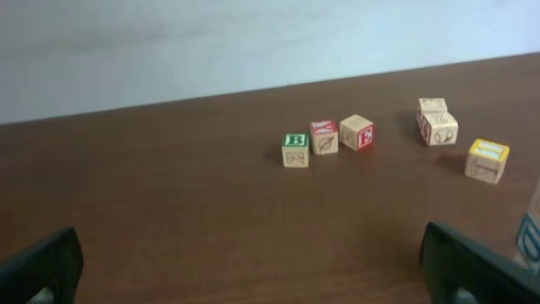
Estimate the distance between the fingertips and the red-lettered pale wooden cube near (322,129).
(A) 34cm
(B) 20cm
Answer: A
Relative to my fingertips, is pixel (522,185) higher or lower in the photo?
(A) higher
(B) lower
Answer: A
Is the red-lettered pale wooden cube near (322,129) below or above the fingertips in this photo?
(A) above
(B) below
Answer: A
